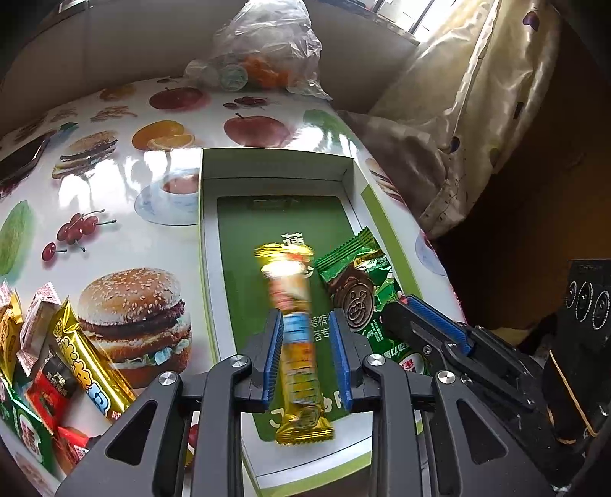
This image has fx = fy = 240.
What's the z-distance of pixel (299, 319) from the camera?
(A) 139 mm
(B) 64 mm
(A)
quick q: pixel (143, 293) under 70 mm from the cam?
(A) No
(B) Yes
(A)
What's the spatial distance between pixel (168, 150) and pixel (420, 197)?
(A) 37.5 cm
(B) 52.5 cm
(B)
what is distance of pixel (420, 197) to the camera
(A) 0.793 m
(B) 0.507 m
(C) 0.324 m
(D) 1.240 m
(B)
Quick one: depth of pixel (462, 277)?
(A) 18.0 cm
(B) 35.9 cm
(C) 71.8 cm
(C)
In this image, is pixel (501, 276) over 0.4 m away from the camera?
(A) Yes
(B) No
(A)
